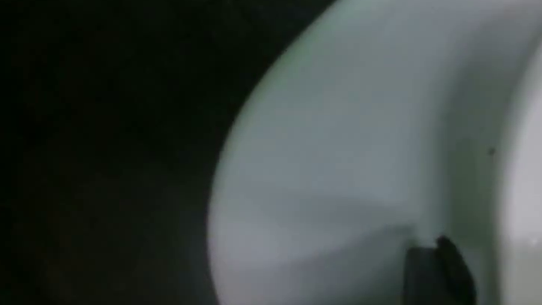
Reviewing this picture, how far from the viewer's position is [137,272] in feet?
0.504

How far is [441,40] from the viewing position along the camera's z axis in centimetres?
11.8

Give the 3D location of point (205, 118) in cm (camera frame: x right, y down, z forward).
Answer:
(-1.3, -0.7, 14.1)

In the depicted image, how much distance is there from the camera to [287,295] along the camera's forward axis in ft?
0.431

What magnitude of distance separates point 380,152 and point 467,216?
0.067 feet

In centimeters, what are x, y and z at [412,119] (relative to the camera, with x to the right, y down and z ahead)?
(2.6, -0.6, 12.3)

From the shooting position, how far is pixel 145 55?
141 mm

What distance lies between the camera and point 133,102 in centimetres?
14.4

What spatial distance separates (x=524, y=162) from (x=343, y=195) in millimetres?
34

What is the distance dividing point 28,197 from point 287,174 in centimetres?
6.2

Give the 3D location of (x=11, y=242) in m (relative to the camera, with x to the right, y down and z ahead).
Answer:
(-0.057, 0.020, 0.158)

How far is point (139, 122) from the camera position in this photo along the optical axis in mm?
144

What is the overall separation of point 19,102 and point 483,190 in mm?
97

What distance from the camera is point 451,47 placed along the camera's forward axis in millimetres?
118

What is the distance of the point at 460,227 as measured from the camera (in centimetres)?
12.7

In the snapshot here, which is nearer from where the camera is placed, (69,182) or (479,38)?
(479,38)

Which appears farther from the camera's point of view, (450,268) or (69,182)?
(69,182)

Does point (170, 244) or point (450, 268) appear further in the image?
point (170, 244)

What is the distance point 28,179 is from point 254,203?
0.055 m

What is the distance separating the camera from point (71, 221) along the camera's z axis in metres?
0.154

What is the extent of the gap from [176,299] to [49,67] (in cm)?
5.7
